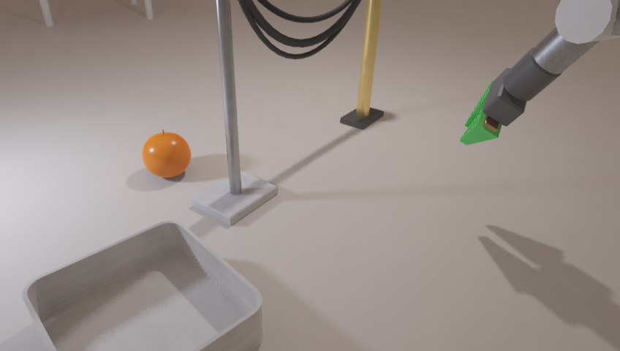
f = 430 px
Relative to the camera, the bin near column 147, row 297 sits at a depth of 50.4 cm.
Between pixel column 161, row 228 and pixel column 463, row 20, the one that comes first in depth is pixel column 161, row 228.
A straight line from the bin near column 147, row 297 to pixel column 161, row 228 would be 8.8 cm long.
